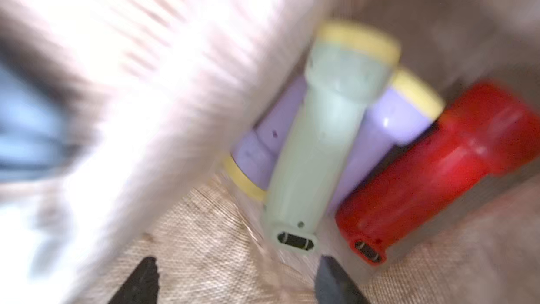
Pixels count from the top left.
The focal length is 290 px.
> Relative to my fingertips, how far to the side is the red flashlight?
13.3 cm right.
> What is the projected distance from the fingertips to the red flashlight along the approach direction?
Approximately 7.3 cm.
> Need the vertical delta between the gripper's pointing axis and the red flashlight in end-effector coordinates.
0.8 cm up.
